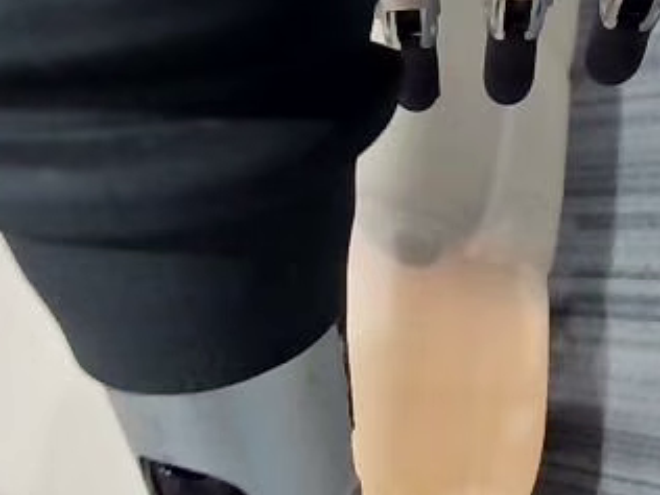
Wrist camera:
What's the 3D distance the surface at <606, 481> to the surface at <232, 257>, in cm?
approximately 63.3 cm

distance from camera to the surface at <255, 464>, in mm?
approximately 74 mm

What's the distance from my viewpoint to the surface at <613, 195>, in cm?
approximately 61.4 cm

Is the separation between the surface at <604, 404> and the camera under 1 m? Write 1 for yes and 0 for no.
1

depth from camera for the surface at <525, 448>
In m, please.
approximately 0.586 m

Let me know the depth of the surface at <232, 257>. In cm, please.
approximately 6.3 cm

